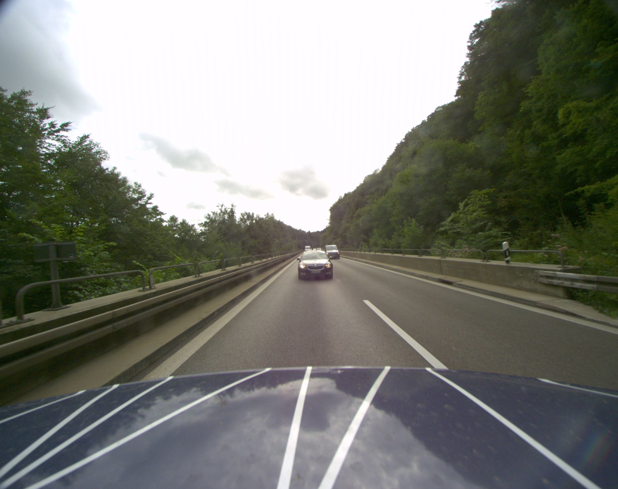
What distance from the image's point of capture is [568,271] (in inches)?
235

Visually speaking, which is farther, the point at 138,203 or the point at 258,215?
the point at 258,215

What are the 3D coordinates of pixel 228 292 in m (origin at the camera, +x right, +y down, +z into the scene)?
(-2.90, 1.74, 8.33)

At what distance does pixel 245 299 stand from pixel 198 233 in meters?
34.9

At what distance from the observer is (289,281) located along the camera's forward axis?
11815 mm

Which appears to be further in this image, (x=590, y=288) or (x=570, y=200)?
(x=570, y=200)

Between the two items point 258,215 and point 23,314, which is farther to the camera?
point 258,215

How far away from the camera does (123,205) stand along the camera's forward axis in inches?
556

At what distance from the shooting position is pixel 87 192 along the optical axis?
1499cm

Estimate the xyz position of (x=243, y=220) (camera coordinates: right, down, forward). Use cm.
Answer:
(-1225, -443, 4318)

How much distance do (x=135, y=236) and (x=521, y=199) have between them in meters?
26.4

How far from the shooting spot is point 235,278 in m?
8.76

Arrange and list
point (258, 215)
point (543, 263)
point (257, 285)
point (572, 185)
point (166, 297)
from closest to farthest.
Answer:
1. point (166, 297)
2. point (543, 263)
3. point (257, 285)
4. point (572, 185)
5. point (258, 215)

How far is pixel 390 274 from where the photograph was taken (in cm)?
1312

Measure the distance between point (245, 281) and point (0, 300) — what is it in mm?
7267

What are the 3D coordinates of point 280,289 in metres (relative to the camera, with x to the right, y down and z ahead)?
(-1.21, 1.89, 9.62)

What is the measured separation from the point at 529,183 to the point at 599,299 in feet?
55.0

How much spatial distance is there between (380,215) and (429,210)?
57.2ft

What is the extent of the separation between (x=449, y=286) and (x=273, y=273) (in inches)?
377

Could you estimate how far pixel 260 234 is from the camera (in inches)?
1573

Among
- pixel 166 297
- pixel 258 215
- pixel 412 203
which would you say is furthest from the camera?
pixel 258 215

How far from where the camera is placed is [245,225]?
144 feet

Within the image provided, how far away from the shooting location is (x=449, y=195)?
2210 centimetres
